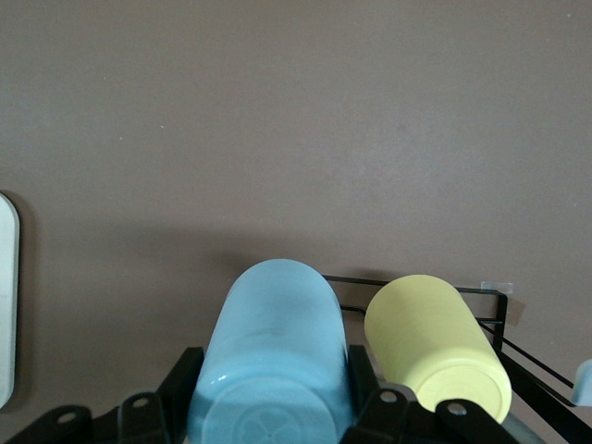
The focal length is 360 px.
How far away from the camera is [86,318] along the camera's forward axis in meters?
0.343

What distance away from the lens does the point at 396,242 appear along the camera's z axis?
1.104 ft

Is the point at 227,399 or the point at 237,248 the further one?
the point at 237,248

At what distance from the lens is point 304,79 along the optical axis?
323mm

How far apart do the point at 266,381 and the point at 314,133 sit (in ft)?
0.827

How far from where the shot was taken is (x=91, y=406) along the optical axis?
0.350m

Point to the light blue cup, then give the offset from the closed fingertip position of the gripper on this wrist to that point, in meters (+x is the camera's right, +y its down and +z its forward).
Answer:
(273, 362), offset (0.002, -0.017, -0.045)

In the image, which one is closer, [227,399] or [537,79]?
[227,399]

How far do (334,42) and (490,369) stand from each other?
284mm

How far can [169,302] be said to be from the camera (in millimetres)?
342

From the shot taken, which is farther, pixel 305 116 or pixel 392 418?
pixel 305 116

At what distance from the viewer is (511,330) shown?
0.344 m

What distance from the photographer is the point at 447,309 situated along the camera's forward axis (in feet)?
0.710

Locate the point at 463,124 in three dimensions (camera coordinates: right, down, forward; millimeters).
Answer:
(151, -93, 327)

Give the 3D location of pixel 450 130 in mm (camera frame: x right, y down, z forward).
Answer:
(140, -87, 328)

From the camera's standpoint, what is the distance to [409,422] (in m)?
0.105

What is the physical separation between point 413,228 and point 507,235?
0.295 ft

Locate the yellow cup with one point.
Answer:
(437,347)

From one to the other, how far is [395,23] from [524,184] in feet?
0.621
